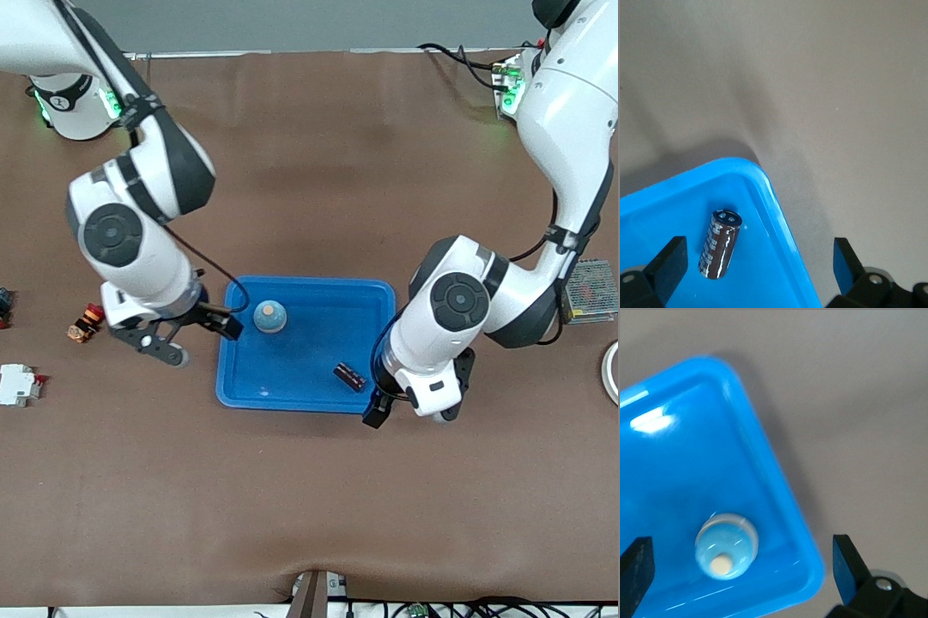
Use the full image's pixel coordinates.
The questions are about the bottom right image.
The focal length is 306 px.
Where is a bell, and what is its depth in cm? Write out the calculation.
Position in the image: (726, 546)
Opposite edges: (726, 513), (726, 579)
Apparent span = 579 − 513 = 66 px
Real span ≈ 6.3 cm
Distance = focal length × real span ÷ apparent span = 306 × 6.3 ÷ 66 = 29.2 cm
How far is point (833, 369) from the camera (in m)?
0.291
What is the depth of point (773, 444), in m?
0.308
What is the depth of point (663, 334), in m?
0.294
